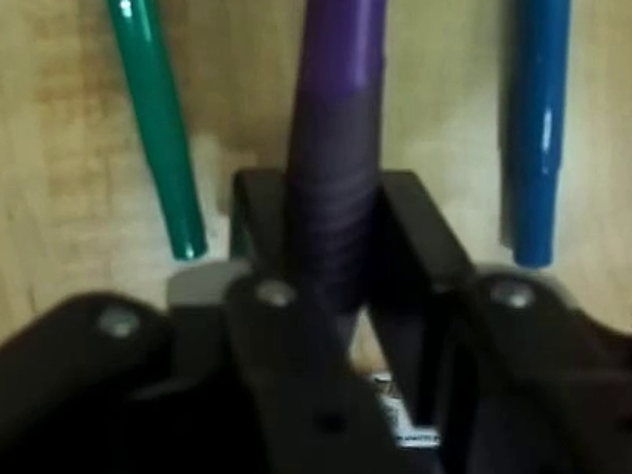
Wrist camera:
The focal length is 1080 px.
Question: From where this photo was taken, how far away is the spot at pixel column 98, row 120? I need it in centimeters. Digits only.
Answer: 17.4

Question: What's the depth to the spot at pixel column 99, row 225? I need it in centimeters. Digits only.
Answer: 18.2

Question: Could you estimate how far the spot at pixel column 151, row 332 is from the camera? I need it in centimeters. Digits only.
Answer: 11.7

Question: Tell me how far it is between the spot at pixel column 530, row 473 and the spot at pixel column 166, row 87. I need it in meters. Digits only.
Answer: 0.087

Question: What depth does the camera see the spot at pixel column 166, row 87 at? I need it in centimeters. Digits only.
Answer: 16.9

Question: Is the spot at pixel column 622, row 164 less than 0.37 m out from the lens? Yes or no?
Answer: yes

